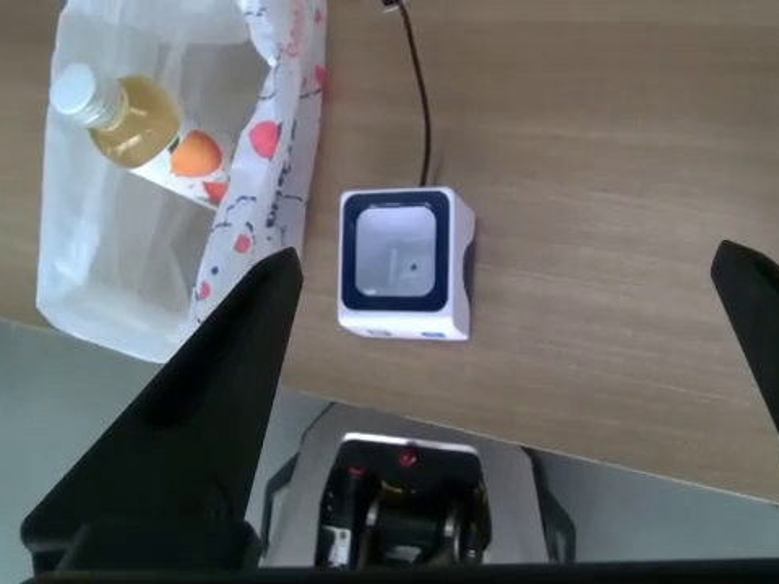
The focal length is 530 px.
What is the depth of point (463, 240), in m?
0.417
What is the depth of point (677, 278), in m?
0.413
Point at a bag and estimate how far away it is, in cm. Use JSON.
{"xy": [145, 257], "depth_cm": 48.1}
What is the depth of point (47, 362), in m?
1.420
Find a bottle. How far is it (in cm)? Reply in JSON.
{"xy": [124, 107], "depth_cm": 36.1}
